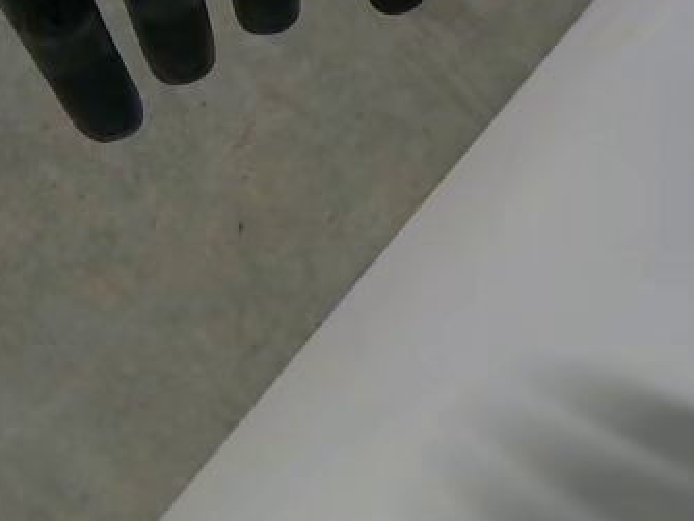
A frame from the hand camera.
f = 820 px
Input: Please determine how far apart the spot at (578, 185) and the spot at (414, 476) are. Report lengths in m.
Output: Approximately 0.192 metres
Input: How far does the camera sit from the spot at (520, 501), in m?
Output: Approximately 0.308 metres
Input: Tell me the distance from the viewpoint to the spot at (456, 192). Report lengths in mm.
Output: Approximately 635 millimetres
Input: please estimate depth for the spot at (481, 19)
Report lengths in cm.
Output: Approximately 68.7 centimetres
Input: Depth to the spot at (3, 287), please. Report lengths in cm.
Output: Approximately 62.0 centimetres
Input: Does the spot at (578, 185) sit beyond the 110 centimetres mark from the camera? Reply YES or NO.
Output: NO
